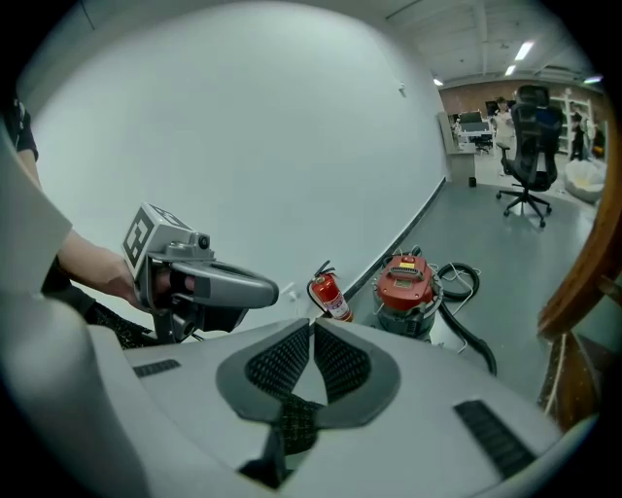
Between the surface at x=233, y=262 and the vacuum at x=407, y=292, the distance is 703 mm.
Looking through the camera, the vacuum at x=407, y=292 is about 457 mm away.
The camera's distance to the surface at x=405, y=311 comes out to 462 mm.
